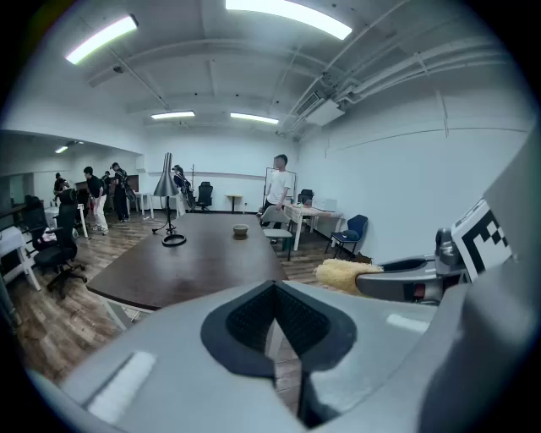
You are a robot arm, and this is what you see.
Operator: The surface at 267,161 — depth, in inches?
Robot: 169.8 in
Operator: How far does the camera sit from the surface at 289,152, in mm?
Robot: 4394 mm
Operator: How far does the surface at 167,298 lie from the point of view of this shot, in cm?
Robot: 28.6 cm
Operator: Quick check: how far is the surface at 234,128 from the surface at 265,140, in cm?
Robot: 116.5 cm
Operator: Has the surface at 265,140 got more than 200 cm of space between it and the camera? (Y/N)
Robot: Y
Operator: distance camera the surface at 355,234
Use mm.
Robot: 1838 mm
